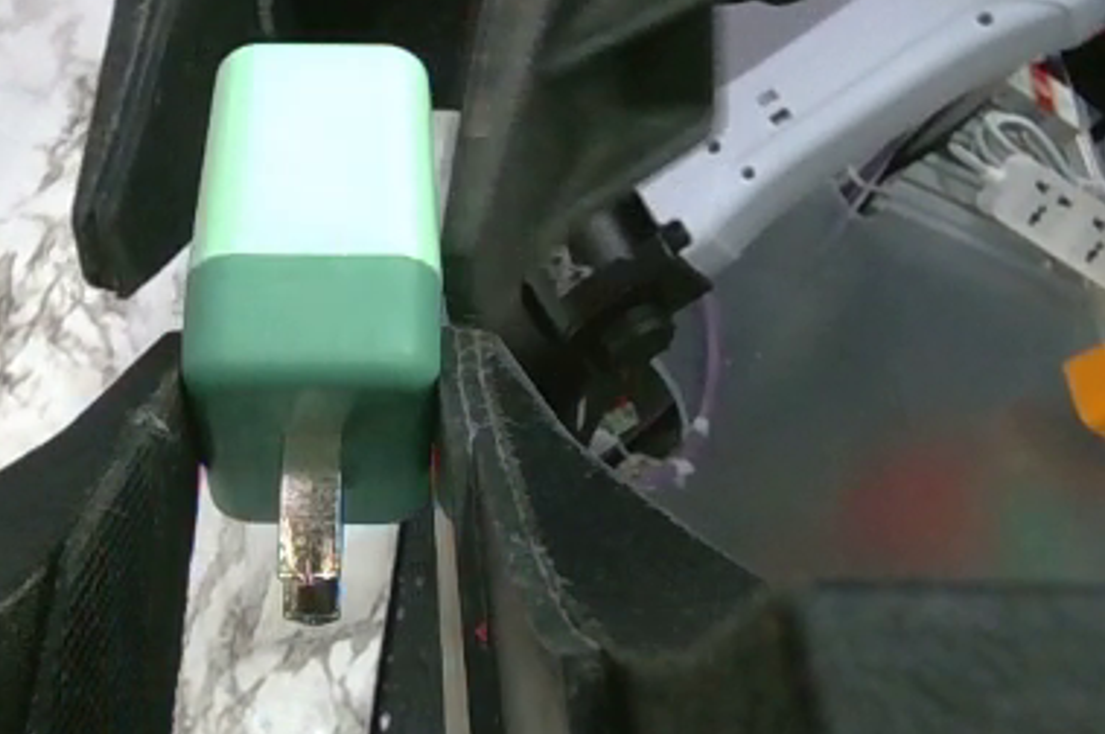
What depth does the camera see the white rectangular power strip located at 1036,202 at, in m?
0.915
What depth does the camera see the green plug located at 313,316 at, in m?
0.127
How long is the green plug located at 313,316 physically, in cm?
6.4
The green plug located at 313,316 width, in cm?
2.6
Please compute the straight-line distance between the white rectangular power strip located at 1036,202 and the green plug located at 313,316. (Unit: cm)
92.4
